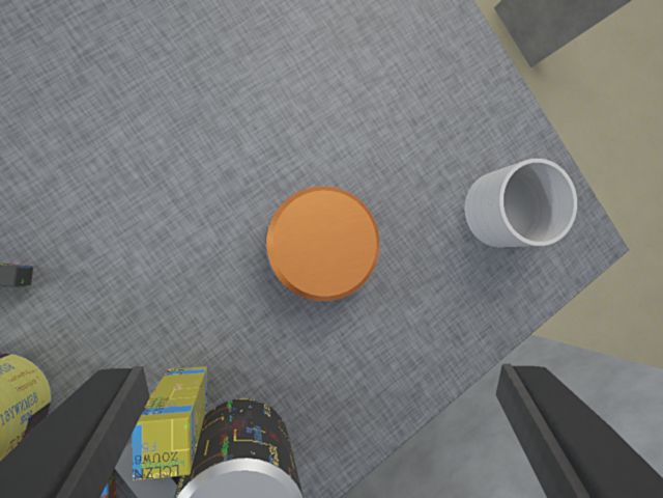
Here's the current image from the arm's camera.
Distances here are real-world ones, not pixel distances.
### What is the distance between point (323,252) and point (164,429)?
15.2 cm

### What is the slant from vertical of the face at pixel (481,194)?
0 degrees

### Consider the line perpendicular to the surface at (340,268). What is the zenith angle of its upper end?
0 degrees

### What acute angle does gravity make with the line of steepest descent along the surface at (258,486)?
90 degrees

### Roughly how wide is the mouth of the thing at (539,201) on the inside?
6.1 cm

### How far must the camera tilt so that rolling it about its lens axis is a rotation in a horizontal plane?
11 degrees

